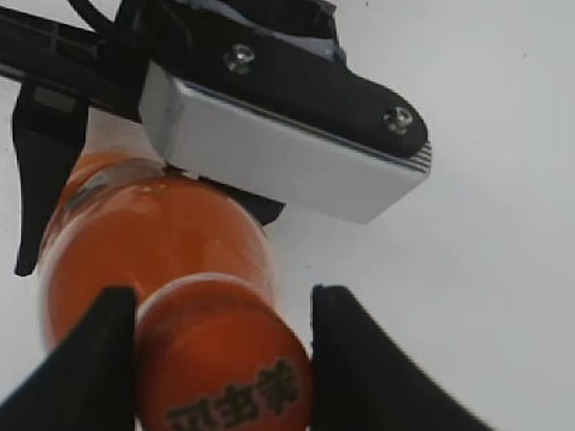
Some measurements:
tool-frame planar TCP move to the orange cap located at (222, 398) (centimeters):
left by 0.1 / down by 0.1
